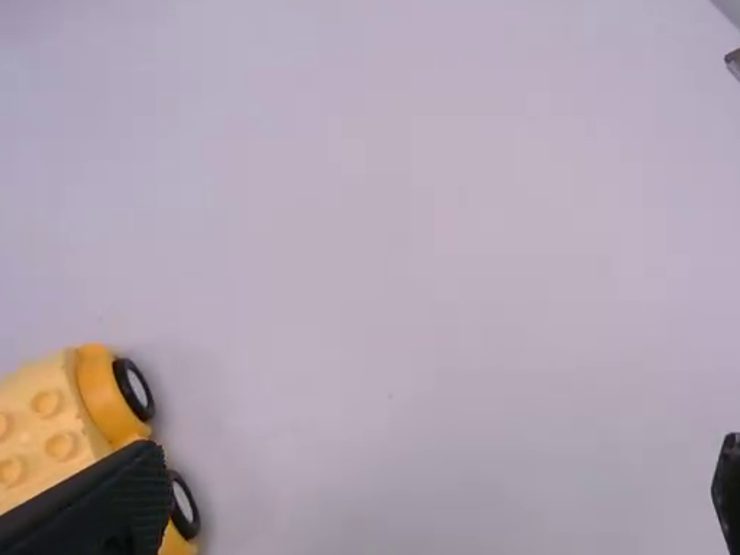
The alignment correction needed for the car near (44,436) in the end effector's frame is 13.5 cm left and 6.5 cm down.
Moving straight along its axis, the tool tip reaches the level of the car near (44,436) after 7.6 cm.
